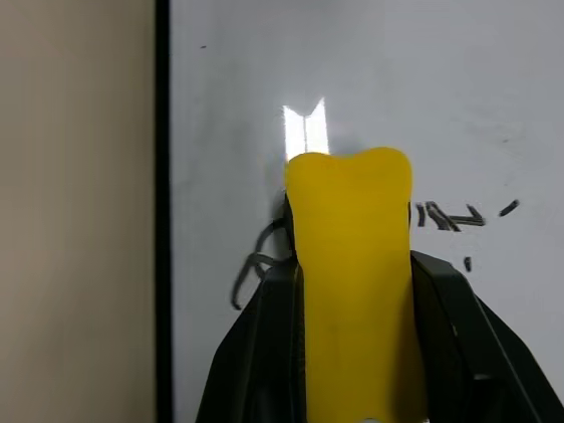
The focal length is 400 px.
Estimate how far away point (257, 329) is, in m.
0.070
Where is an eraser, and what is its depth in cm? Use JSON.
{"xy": [354, 293], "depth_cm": 8.8}
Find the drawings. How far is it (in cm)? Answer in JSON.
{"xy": [457, 220], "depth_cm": 12.0}
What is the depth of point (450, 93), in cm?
12.4
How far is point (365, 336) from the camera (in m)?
0.086
